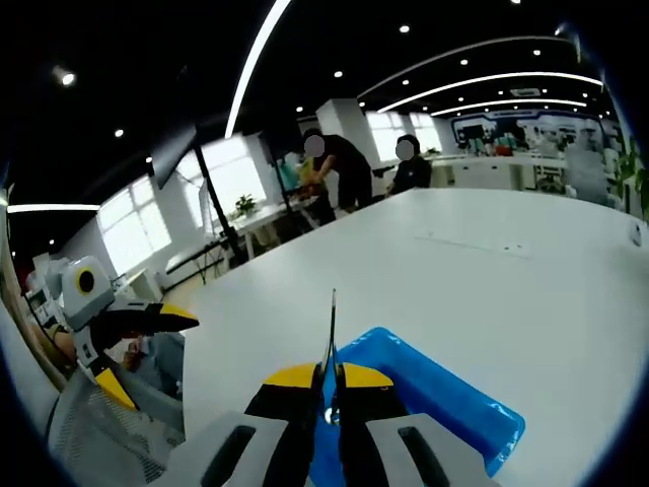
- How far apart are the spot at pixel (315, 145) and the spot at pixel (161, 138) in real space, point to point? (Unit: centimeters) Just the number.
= 141.9
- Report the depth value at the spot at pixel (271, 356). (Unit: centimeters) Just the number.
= 27.4
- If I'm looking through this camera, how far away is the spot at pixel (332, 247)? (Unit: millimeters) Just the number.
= 612
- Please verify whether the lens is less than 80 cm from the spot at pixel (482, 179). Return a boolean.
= false
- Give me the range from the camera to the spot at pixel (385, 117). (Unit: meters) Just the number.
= 4.475
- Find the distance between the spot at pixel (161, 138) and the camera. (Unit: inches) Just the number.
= 25.6
